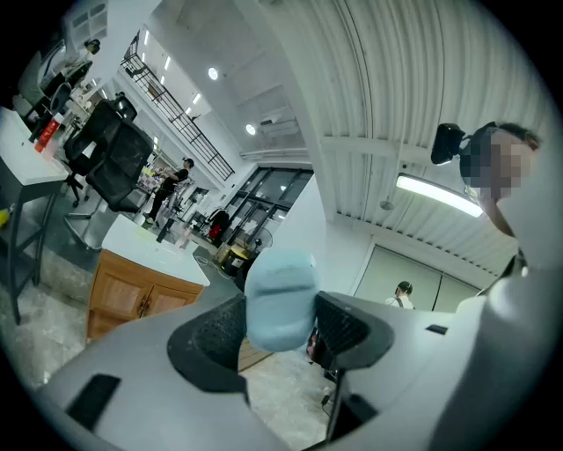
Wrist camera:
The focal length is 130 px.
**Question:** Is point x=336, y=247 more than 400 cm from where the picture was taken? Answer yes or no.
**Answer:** no

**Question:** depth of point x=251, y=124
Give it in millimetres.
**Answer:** 4996

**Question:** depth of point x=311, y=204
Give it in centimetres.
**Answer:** 377.0

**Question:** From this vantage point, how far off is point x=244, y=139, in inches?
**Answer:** 239.1

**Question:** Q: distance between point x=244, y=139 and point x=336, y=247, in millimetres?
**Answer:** 6759

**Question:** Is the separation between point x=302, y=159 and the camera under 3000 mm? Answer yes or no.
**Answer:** no

